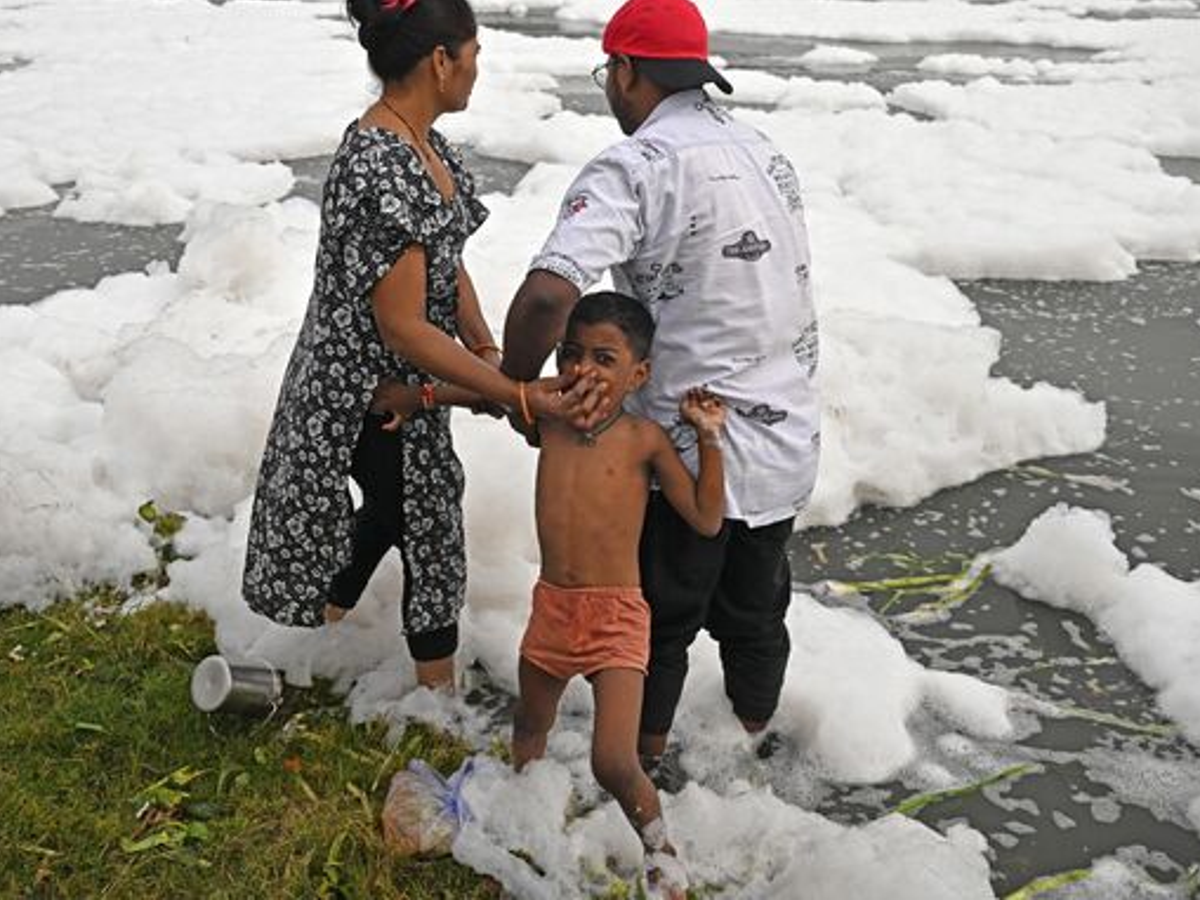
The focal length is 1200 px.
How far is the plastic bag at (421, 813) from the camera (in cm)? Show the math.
Endpoints: (419, 759), (419, 856)
Physical size ~ 22.0 cm
Apparent size = 856 - 759 = 97 px
Distance = focal length * physical size / apparent size = 1200 * 22.0 / 97 = 272.2 cm
